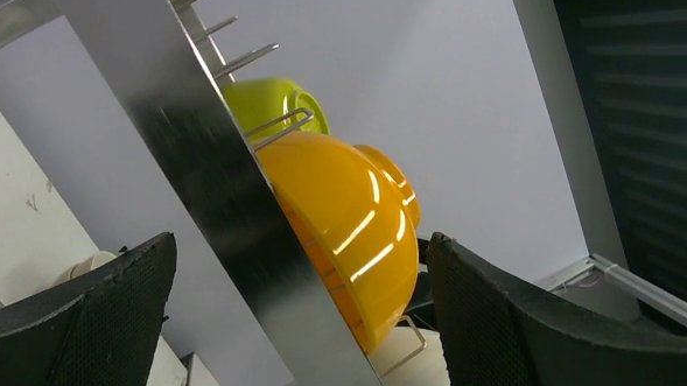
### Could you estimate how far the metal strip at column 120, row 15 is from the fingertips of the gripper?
9.6 cm

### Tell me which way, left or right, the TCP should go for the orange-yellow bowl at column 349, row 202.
right

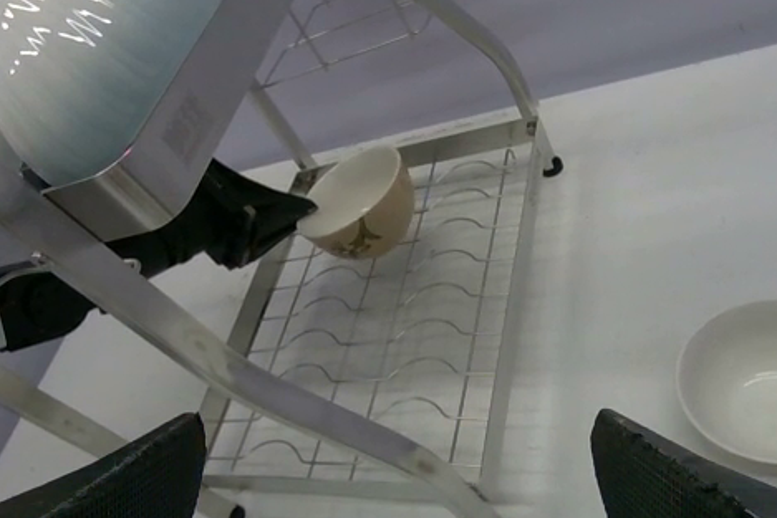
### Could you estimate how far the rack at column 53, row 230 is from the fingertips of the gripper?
17.1 cm

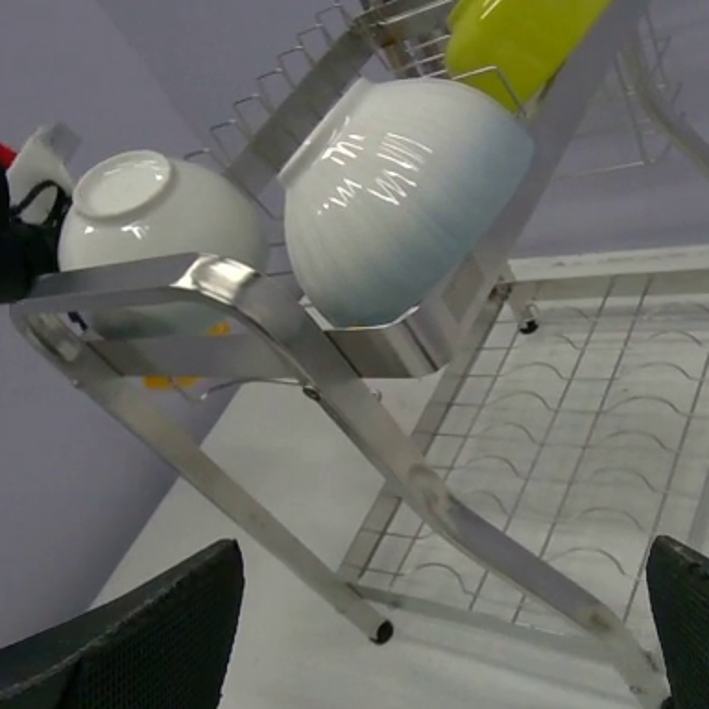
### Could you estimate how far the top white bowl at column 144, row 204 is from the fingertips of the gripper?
30.3 cm

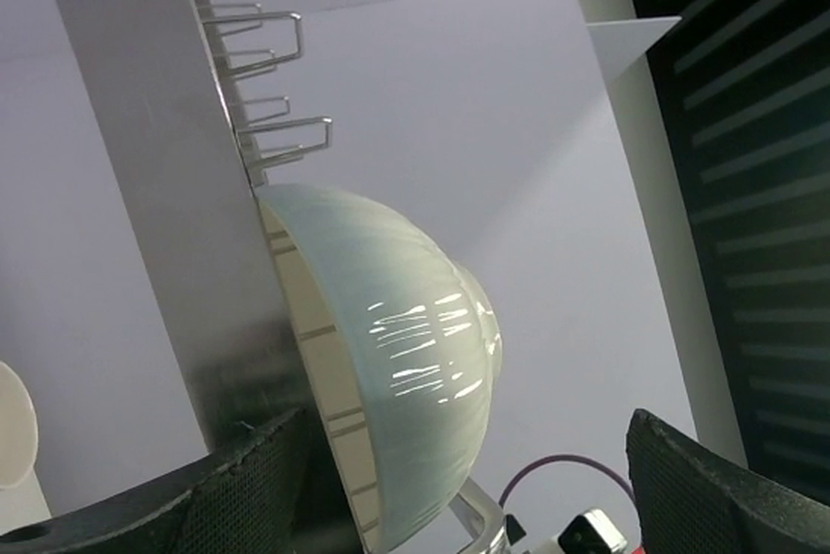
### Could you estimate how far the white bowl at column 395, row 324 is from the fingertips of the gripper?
3.5 cm

